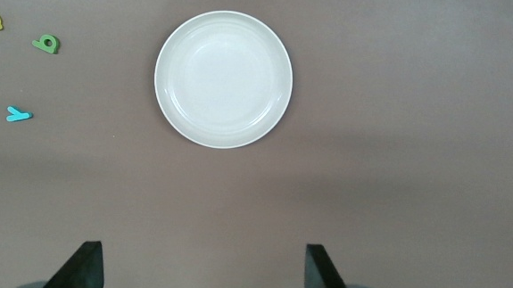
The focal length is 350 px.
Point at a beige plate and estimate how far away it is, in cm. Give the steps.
Pixel: (222, 79)
Opposite edges: (153, 79), (293, 79)
Apparent size = 293 - 153 = 140 px
Actual size ≈ 20.0 cm
Depth = focal length · actual size / apparent size = 350 · 20.0 / 140 = 50.0 cm
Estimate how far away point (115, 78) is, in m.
0.516
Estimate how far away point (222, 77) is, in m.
0.514
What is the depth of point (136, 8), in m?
0.493
